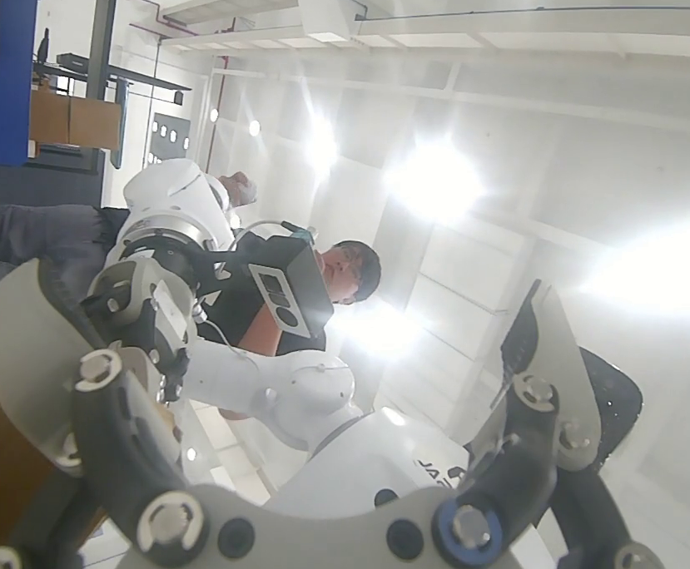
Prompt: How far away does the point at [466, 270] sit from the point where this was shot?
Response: The point at [466, 270] sits about 5.1 m away.

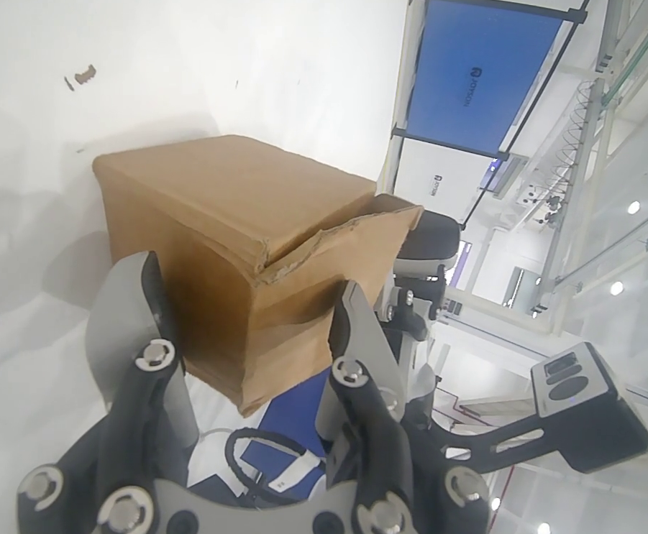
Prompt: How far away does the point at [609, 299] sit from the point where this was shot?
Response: The point at [609, 299] sits about 6.6 m away.

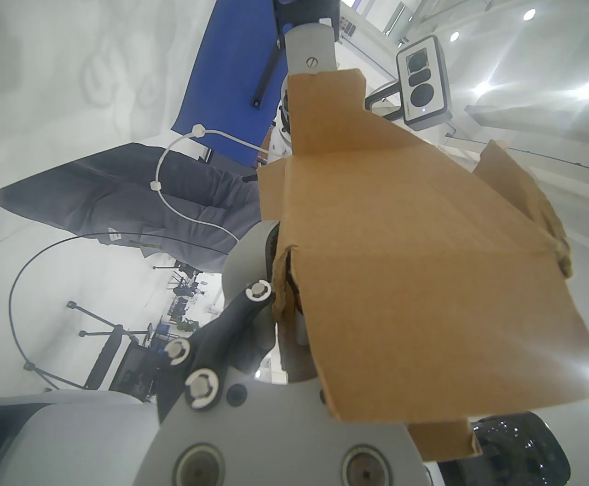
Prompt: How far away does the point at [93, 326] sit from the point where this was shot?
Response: The point at [93, 326] sits about 2.0 m away.

